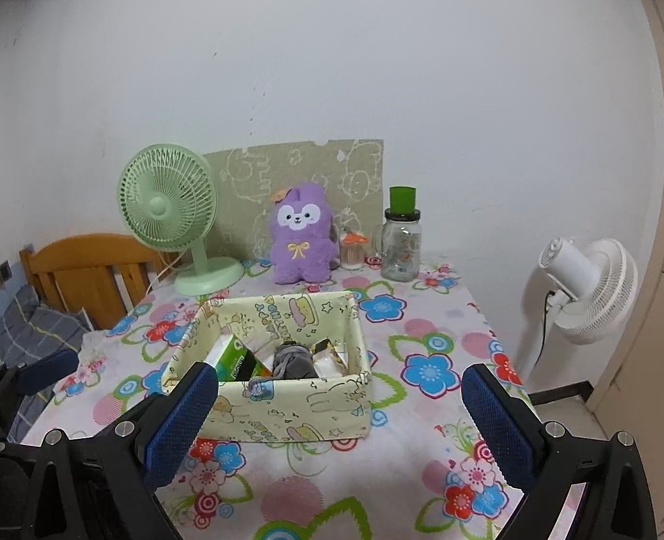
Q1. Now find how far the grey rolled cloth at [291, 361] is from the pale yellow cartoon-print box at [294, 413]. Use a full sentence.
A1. As the crow flies, the pale yellow cartoon-print box at [294, 413] to the grey rolled cloth at [291, 361] is 55 millimeters.

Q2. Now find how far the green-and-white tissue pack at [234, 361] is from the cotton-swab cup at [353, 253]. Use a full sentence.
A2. As the crow flies, the cotton-swab cup at [353, 253] to the green-and-white tissue pack at [234, 361] is 428 millimeters.

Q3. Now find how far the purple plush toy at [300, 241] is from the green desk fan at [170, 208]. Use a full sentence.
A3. As the crow flies, the green desk fan at [170, 208] to the purple plush toy at [300, 241] is 267 millimeters.

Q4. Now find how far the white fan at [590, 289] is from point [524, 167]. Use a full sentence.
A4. As the crow flies, point [524, 167] to the white fan at [590, 289] is 347 millimeters.

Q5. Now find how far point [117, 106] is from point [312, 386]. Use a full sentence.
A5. As the crow flies, point [312, 386] to point [117, 106] is 895 millimeters.

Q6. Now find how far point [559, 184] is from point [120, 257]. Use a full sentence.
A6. As the crow flies, point [120, 257] to point [559, 184] is 1300 millimeters.

